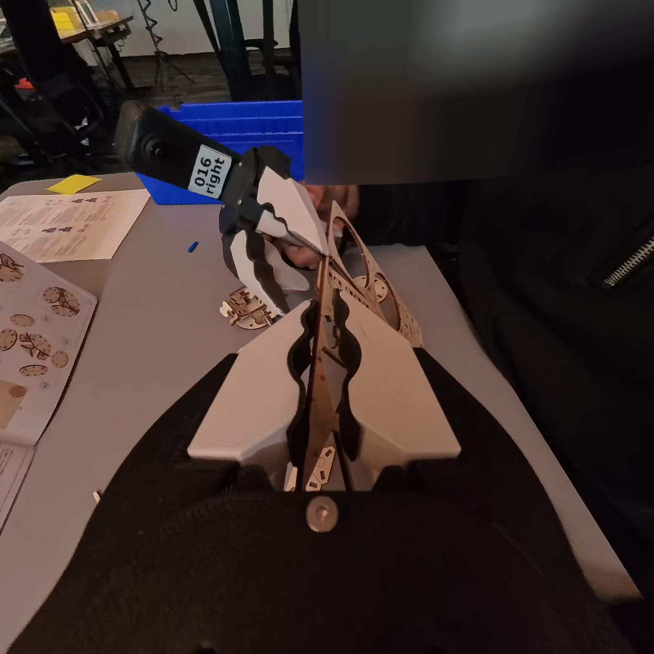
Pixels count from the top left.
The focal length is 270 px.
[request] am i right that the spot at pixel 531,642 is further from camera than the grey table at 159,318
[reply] no
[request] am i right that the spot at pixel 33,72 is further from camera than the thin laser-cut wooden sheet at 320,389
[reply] yes
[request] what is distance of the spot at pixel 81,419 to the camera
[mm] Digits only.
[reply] 262
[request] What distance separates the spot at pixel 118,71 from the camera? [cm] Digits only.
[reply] 352.6
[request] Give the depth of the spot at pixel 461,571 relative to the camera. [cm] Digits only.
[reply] 4.3
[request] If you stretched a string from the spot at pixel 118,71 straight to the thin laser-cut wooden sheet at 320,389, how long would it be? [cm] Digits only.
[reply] 545.8
